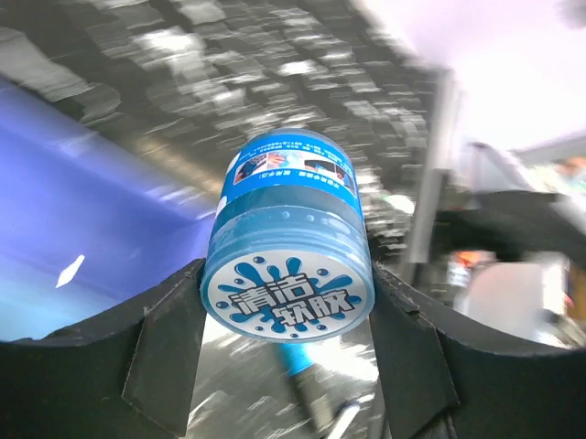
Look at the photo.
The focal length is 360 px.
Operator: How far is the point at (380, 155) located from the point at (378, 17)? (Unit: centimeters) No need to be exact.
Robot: 21 centimeters
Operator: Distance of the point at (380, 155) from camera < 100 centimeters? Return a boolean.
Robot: true
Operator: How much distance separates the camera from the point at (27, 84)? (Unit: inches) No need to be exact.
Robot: 9 inches
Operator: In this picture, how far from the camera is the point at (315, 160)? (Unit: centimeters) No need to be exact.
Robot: 14 centimeters
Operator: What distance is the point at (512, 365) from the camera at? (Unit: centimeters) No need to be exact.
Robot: 5 centimeters
